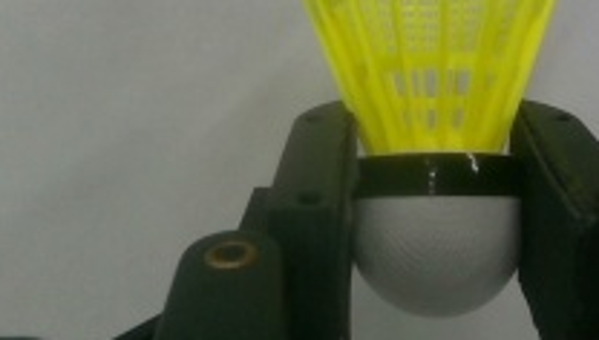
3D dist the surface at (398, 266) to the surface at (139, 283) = 7.9 centimetres.
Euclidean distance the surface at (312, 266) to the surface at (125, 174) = 9.1 centimetres.
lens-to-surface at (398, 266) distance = 8.0 centimetres.
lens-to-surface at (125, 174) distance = 15.0 centimetres.
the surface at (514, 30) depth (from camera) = 7.9 centimetres.
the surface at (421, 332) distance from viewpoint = 14.6 centimetres.
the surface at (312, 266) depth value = 7.0 centimetres.
